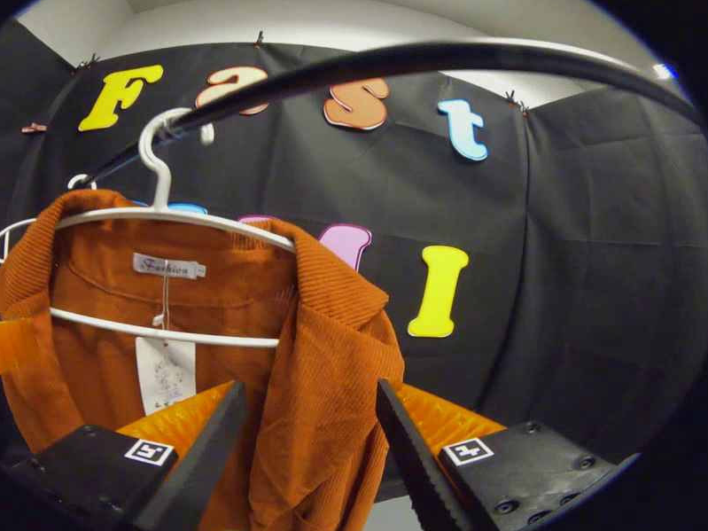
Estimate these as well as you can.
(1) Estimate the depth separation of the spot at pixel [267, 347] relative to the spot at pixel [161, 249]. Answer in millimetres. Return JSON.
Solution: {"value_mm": 35}
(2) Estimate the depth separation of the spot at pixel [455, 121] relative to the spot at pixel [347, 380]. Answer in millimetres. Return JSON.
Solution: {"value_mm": 619}
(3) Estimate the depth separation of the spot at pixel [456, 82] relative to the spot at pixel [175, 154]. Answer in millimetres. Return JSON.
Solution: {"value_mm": 253}
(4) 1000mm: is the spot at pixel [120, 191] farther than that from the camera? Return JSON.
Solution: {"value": false}
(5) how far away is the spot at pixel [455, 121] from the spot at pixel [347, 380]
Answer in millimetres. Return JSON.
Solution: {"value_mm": 960}
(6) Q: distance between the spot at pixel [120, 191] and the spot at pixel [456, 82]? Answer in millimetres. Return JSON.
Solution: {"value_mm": 1236}
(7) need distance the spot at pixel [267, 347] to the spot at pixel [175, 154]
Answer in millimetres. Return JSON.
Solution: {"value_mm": 683}
